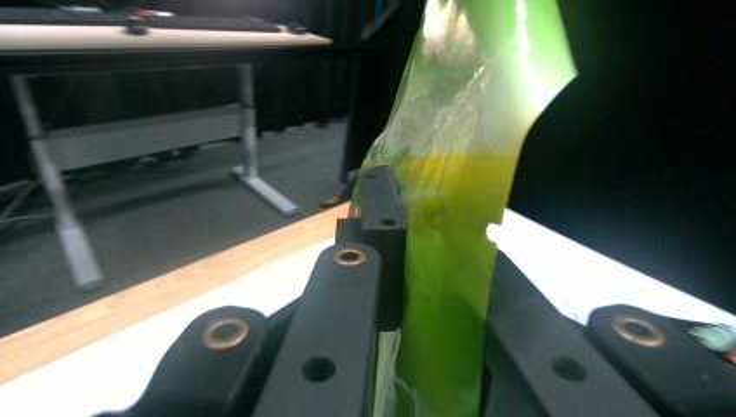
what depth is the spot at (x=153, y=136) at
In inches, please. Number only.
60.0
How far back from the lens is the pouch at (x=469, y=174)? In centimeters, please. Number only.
6.4
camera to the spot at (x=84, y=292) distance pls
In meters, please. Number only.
1.193
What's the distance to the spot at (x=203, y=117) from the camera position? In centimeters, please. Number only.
164.5
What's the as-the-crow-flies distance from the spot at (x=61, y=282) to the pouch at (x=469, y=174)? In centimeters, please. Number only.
156.0
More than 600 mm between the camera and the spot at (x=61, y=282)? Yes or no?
Yes
